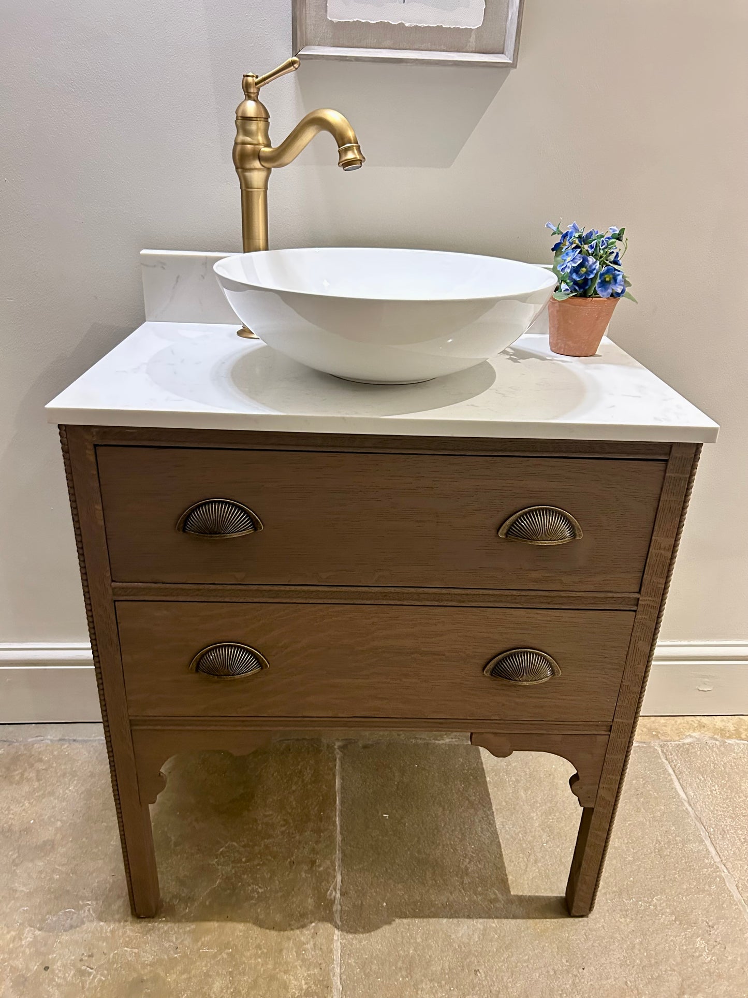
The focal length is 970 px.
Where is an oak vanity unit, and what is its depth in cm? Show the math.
Position in the image: (372, 557)
Opposite edges: (78, 547), (671, 562)
Size in the image = sqrt((671 - 78)**2 + (562 - 547)**2) = 593 px
Real size ~ 72.1 cm
Depth = focal length * real size / size in the image = 970 * 72.1 / 593 = 117.9 cm
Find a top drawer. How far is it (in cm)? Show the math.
Position in the image: (376, 518)
Opposite edges: (105, 514), (651, 522)
Size in the image = sqrt((651 - 105)**2 + (522 - 514)**2) = 546 px
Real size ~ 64.5 cm
Depth = focal length * real size / size in the image = 970 * 64.5 / 546 = 114.6 cm
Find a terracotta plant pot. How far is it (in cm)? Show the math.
Position in the image: (578, 324)
Opposite edges: (551, 345), (618, 299)
Size in the image = sqrt((618 - 551)**2 + (345 - 299)**2) = 81 px
Real size ~ 11.3 cm
Depth = focal length * real size / size in the image = 970 * 11.3 / 81 = 135.3 cm
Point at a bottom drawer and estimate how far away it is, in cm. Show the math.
Position in the image: (368, 662)
Opposite edges: (125, 657), (619, 666)
Size in the image = sqrt((619 - 125)**2 + (666 - 657)**2) = 494 px
Real size ~ 62.8 cm
Depth = focal length * real size / size in the image = 970 * 62.8 / 494 = 123.3 cm
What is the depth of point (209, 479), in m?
1.126
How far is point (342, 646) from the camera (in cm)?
122.5
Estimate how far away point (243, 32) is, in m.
1.327
